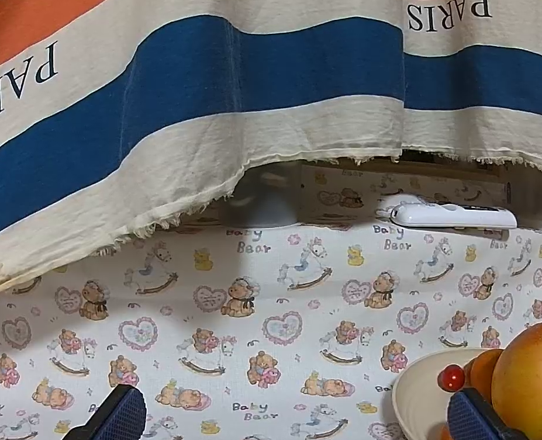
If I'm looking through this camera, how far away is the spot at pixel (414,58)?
About 35.1 cm from the camera.
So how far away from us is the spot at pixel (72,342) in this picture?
28.5 cm, roughly.
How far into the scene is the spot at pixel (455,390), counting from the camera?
The depth is 26.0 cm.
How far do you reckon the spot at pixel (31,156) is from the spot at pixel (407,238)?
It comes to 32.8 cm.
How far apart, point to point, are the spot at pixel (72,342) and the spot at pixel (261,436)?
It comes to 19.3 cm.
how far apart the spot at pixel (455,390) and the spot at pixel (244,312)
Around 20.5 cm.
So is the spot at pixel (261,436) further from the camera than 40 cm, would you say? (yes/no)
no
